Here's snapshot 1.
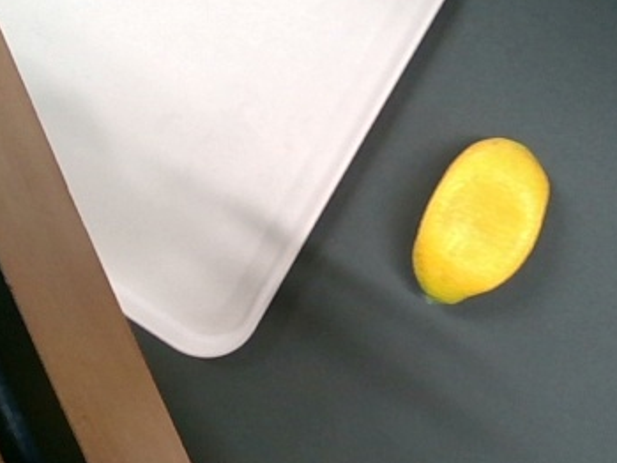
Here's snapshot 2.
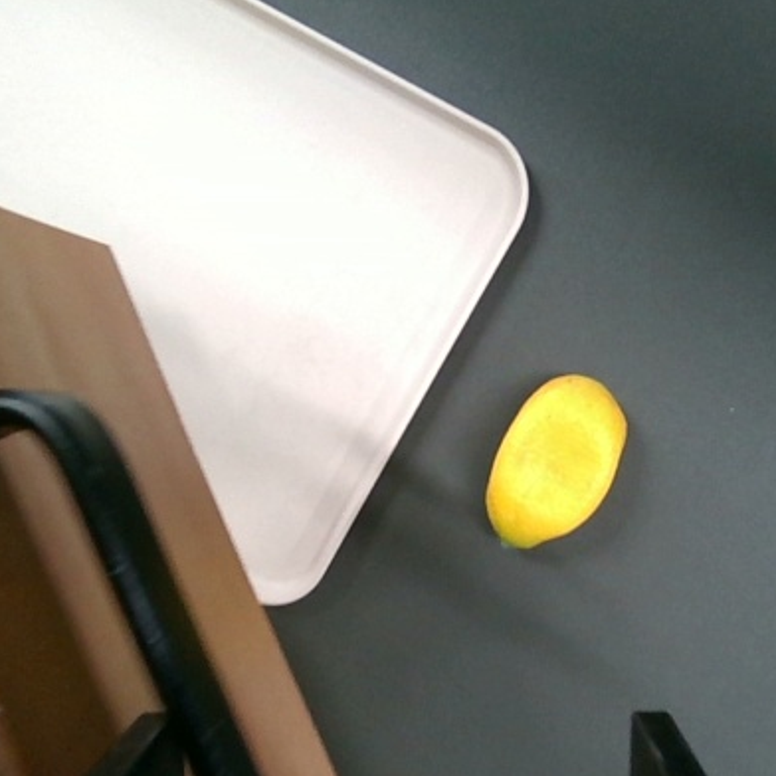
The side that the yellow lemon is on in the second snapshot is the right.
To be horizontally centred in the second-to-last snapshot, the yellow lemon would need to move left.
